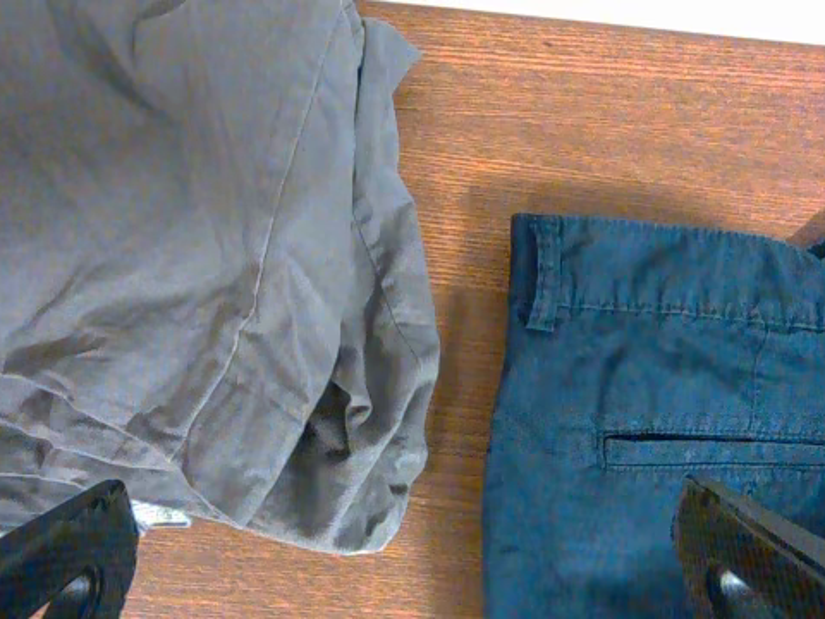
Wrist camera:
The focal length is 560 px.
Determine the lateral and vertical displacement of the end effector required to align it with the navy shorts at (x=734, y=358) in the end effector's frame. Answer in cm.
Right 14.1 cm / down 5.1 cm.

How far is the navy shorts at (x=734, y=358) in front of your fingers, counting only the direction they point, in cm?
13.5 cm.

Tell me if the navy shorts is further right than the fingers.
Yes.

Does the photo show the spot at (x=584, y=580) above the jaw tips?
No.

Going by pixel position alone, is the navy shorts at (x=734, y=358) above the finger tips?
Yes.

